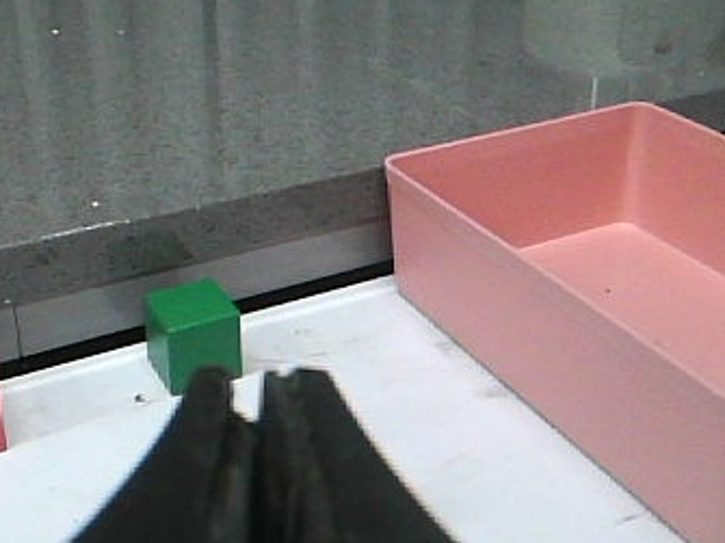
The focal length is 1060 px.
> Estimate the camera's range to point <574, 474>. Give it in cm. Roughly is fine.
61
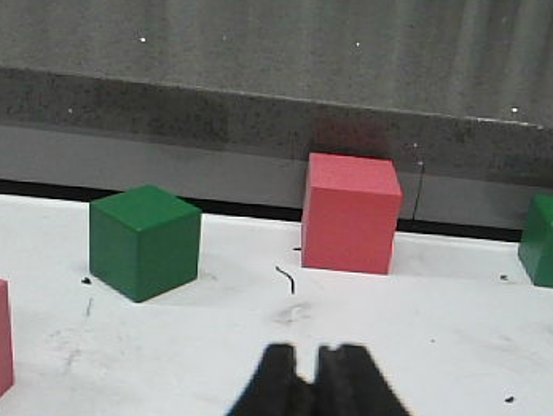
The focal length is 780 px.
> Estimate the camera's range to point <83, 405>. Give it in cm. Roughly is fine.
38
